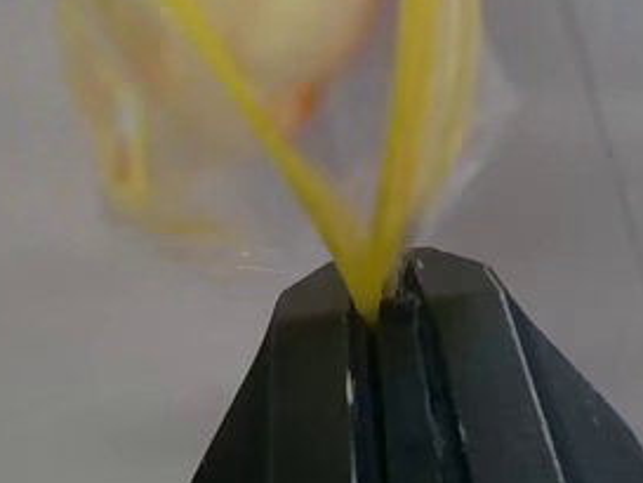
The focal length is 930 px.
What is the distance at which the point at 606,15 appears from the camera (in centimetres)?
26.5

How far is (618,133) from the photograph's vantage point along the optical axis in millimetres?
256

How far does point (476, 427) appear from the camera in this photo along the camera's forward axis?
66mm

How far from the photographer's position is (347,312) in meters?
0.079

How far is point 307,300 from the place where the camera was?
0.081m

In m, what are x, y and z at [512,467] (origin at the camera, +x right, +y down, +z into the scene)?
(0.013, 0.015, 0.064)

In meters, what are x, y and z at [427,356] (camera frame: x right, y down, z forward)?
(0.008, 0.009, 0.074)

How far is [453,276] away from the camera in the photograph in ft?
0.261

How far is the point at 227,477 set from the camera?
68mm

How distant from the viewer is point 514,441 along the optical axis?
0.066 metres

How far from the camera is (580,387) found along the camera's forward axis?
0.071 meters

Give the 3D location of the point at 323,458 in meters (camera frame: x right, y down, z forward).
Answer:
(0.000, 0.015, 0.067)
